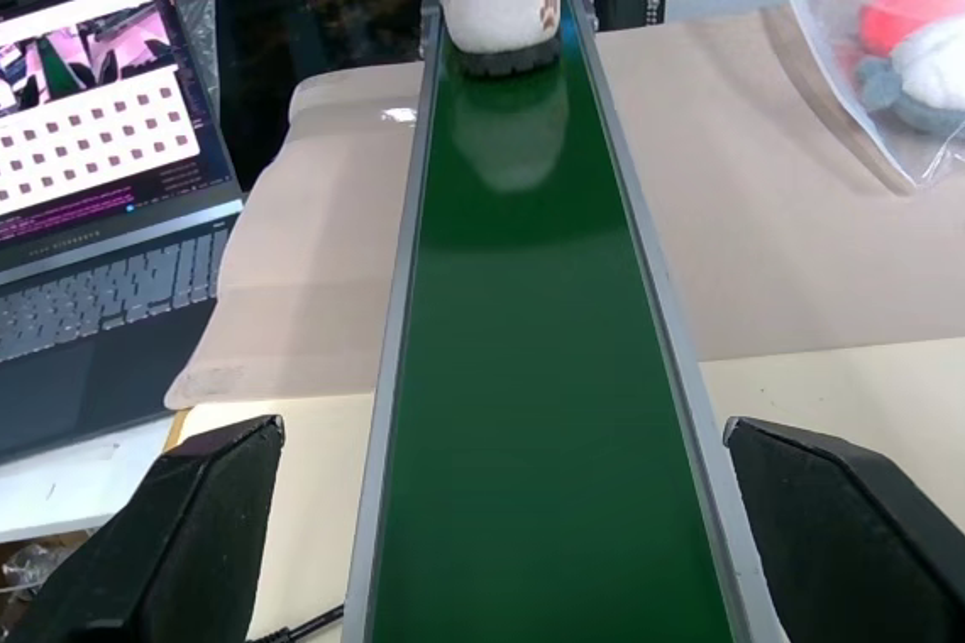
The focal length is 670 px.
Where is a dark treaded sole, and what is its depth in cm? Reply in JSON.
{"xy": [525, 60], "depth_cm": 33.0}
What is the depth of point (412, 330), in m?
0.208
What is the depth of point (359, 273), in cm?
35.9
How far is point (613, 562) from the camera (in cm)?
14.1
